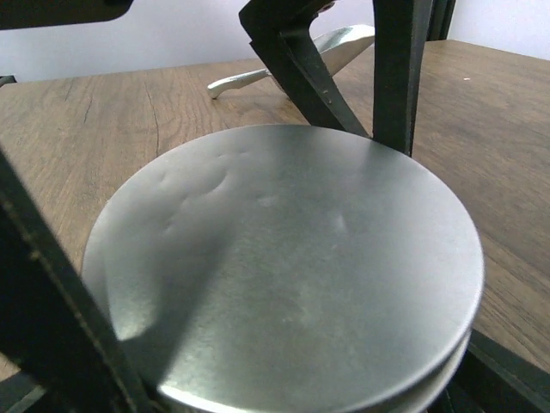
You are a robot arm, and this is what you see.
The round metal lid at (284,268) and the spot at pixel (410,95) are 59 mm apart.
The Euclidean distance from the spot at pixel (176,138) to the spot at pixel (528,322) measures 250 mm.
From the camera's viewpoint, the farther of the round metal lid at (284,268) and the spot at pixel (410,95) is the spot at pixel (410,95).
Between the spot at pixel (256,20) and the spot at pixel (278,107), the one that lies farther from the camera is the spot at pixel (278,107).
